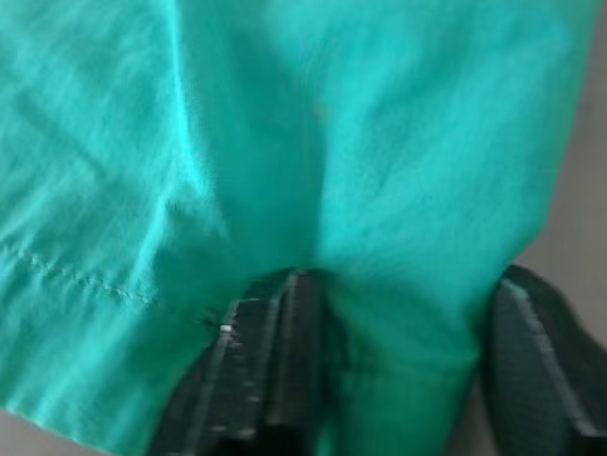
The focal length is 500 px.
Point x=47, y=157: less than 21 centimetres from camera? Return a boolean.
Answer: true
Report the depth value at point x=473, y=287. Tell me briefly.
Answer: It's about 8 centimetres away.
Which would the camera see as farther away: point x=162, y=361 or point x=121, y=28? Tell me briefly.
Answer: Point x=121, y=28, it's more distant.
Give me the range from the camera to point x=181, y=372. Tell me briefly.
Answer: About 9 centimetres from the camera.
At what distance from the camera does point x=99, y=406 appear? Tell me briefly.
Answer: Estimated at 9 centimetres.
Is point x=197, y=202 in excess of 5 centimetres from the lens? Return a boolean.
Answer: true
